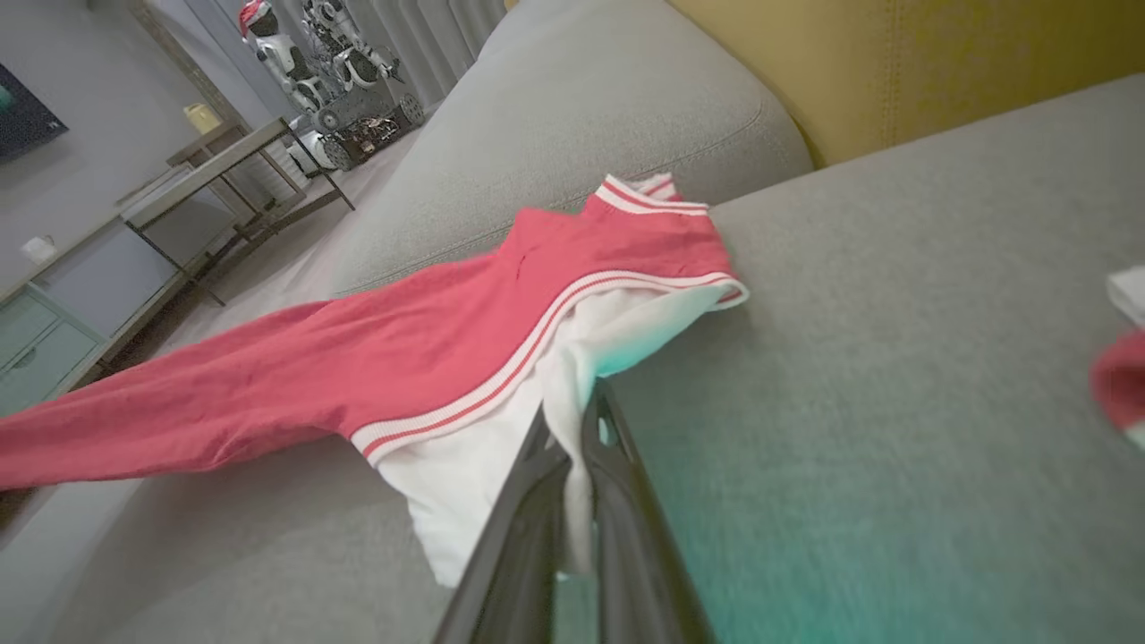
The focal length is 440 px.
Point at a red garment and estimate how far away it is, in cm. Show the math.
Pixel: (387, 354)
Endpoints: (90, 479), (715, 229)
Size in the image = √((715 − 90)² + (479 − 229)²) = 673 px
Actual size ≈ 29.5 cm
Distance = focal length × actual size ÷ size in the image = 440 × 29.5 ÷ 673 = 19.3 cm
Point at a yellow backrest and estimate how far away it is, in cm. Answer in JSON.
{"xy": [888, 70], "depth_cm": 31.6}
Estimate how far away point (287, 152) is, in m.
3.022
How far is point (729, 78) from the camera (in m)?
0.452
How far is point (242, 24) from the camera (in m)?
2.736
